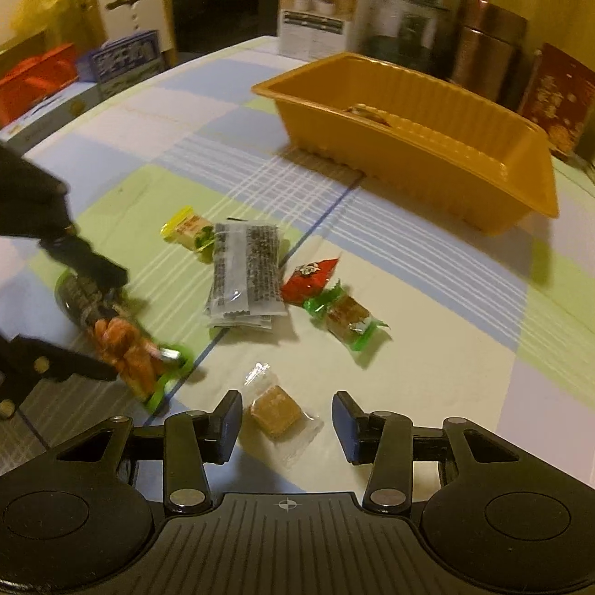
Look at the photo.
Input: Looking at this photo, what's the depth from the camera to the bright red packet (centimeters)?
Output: 18.9 centimetres
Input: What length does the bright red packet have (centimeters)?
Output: 3.1 centimetres
